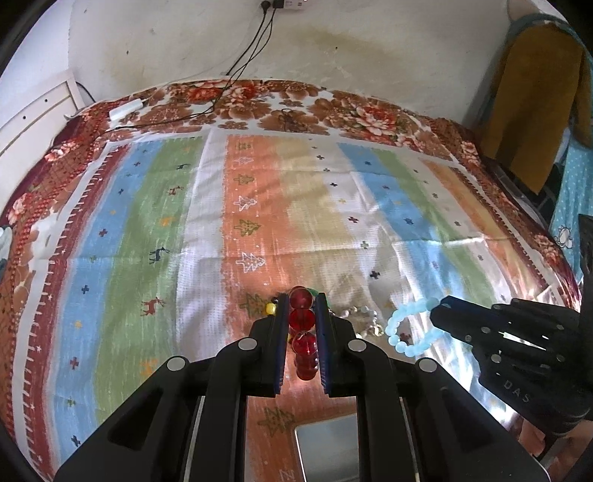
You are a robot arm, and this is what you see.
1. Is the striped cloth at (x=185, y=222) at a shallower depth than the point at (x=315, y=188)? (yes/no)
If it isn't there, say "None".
yes
